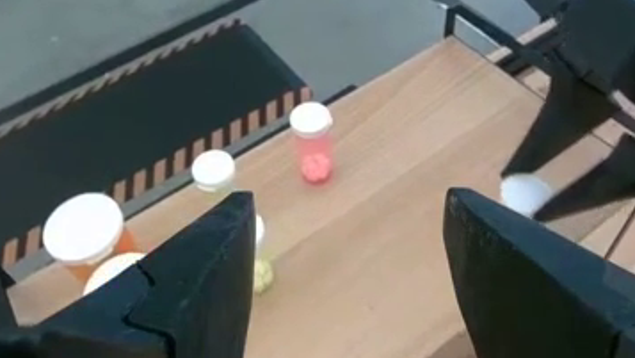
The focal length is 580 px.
To grasp the white cap at (82,232), the gripper must open about 4.7 cm.
In this image, the depth of the pink bottle is roughly 37.9 cm.
